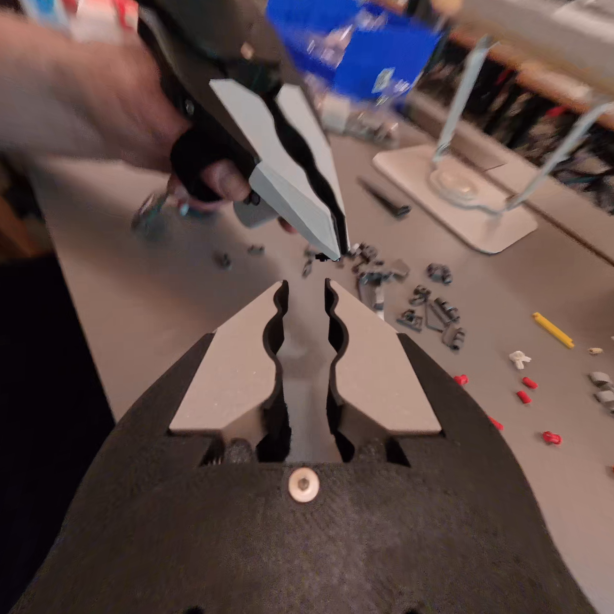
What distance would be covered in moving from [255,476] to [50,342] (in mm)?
246

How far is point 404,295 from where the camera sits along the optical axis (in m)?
0.251

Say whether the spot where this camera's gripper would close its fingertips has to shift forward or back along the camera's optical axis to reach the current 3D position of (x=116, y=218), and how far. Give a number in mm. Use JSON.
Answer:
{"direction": "forward", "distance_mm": 77}

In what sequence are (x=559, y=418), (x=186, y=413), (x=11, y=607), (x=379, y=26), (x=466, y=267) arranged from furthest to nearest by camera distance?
1. (x=379, y=26)
2. (x=466, y=267)
3. (x=559, y=418)
4. (x=11, y=607)
5. (x=186, y=413)

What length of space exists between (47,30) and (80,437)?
0.256 meters

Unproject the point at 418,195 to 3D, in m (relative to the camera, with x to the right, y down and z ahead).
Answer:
(0.154, -0.154, 0.355)

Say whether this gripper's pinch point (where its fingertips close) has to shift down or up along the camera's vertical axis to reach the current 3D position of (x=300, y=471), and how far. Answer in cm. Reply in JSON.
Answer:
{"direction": "down", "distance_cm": 4.8}

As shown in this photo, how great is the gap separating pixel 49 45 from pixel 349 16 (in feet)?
2.316

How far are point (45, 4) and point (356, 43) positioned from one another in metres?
0.452

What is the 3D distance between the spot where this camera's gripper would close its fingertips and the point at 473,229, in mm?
297

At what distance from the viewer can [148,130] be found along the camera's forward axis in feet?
0.483

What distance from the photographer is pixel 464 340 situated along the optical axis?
0.740 ft

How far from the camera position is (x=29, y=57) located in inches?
5.87

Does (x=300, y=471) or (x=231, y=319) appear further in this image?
(x=231, y=319)

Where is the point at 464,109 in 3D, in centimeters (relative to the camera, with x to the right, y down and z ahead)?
(201.9, -254.1, 330.9)

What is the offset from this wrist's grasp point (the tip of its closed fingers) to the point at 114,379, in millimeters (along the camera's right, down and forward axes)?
(-120, 60, 8)

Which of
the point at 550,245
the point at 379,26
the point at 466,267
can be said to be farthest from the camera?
the point at 379,26

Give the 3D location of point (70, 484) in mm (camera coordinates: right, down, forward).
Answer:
(-161, 121, 176)

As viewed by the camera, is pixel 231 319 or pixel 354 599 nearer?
pixel 354 599

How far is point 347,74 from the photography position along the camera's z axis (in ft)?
1.475

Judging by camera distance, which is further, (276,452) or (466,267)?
(466,267)

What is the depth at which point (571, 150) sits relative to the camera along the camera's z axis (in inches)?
121.69

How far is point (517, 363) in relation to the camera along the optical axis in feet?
0.745

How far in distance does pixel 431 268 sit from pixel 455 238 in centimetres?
8.8

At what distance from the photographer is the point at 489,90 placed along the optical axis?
3.147 meters

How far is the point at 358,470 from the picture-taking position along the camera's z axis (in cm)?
5.2

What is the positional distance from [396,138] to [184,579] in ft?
1.732
